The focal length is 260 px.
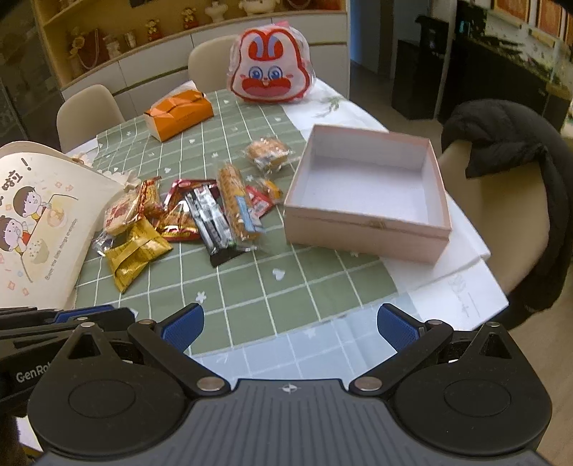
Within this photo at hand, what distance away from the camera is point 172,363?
6.2 cm

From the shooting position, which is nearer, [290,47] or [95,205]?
[95,205]

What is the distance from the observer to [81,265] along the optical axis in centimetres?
33.7

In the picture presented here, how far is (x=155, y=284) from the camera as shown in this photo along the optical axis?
324 mm

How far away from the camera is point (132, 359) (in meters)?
0.074

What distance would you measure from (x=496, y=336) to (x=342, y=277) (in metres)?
0.246

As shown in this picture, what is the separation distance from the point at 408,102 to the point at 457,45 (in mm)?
744

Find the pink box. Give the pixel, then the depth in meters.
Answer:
[358,229], 0.298 meters

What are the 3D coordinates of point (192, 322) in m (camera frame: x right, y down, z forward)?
(-0.045, 0.037, 0.115)

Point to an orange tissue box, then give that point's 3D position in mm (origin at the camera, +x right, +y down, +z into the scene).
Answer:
(179, 115), at (-260, -299, 542)

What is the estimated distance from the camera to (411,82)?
71.25 inches

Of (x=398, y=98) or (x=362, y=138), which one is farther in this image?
(x=398, y=98)

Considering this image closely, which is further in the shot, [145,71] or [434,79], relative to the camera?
[434,79]

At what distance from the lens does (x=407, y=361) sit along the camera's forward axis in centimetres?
6.4

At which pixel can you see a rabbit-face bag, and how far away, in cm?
[270, 68], 54.3 cm

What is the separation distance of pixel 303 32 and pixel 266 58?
0.928 meters

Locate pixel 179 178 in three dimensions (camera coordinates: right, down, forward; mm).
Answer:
(-204, -118, 458)

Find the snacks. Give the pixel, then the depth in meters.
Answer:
[186, 219], 0.379 meters

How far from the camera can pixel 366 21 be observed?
7.620ft

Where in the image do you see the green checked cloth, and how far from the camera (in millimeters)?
[287,298], 302 millimeters

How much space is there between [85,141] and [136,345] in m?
1.539

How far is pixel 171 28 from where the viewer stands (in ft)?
3.516
